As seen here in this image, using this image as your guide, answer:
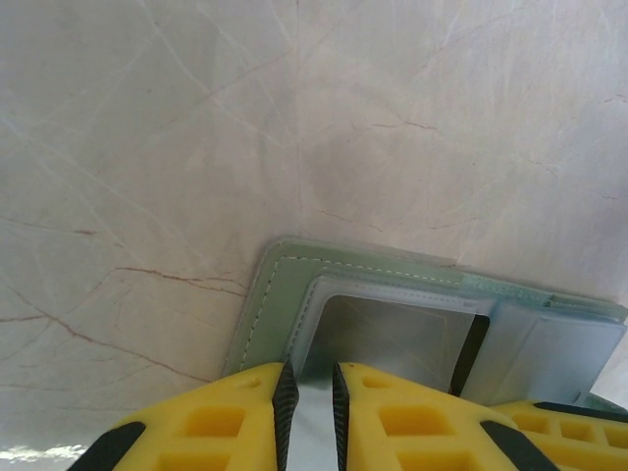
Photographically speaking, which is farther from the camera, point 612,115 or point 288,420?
point 612,115

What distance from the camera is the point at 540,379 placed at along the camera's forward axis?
0.428ft

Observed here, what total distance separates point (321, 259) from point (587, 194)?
0.094 metres

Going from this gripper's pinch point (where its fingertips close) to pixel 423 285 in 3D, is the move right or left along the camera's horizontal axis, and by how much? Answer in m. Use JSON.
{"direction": "right", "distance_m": 0.029}

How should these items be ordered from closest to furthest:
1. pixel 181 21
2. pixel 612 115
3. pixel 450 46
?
pixel 181 21 < pixel 450 46 < pixel 612 115

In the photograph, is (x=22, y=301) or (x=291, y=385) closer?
(x=22, y=301)

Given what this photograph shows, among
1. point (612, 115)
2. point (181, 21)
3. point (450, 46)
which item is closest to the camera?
point (181, 21)

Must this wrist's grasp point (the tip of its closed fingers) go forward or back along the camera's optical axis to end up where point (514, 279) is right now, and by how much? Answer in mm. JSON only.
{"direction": "forward", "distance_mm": 28}

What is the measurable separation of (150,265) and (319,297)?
0.037 m

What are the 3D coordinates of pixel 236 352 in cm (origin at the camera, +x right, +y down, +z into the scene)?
(-1.6, 2.6, 8.6)

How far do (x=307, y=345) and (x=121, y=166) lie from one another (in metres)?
0.055

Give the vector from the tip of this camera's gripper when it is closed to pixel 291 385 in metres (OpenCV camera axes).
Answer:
(-0.004, -0.002, -0.006)

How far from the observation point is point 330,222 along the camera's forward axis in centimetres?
8.6

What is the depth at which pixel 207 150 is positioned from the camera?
70 millimetres

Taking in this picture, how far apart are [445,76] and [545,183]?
0.051m

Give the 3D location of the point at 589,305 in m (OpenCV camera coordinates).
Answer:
(0.104, 0.025, 0.141)

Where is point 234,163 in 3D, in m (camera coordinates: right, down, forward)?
(-0.014, -0.014, 0.073)

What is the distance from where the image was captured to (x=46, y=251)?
0.065 metres

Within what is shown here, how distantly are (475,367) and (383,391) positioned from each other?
0.057 m

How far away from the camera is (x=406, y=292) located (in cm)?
9.7

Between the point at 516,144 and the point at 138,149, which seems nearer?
the point at 138,149

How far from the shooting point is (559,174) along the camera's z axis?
0.112 meters

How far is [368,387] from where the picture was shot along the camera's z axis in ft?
0.250

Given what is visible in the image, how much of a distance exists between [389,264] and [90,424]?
2.94 inches

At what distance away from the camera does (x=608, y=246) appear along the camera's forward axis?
13.7 cm

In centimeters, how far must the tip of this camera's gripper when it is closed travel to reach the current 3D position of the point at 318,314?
1.8

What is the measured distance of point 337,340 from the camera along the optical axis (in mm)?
93
